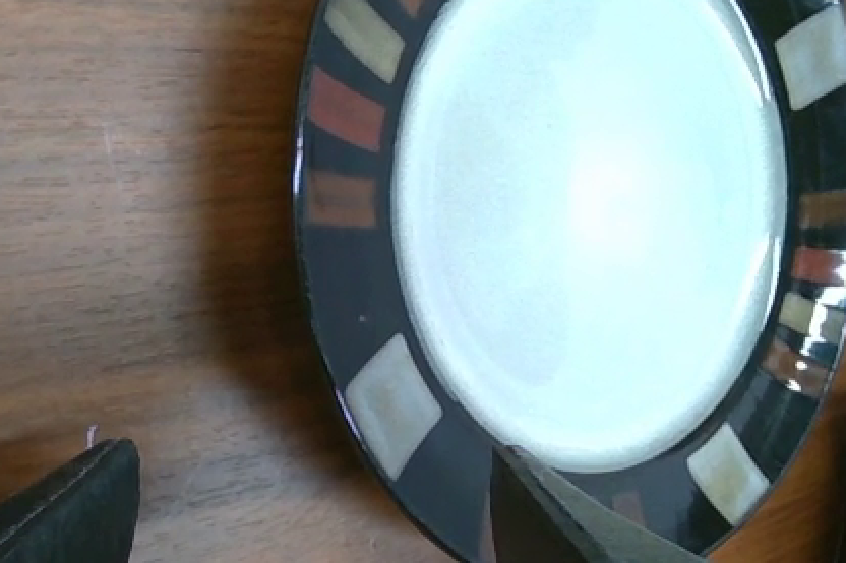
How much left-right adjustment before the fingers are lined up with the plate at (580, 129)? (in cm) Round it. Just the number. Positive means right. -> 7
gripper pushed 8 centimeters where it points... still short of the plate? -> yes
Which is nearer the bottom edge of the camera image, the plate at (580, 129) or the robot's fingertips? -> the robot's fingertips
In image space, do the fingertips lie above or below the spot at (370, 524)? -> above
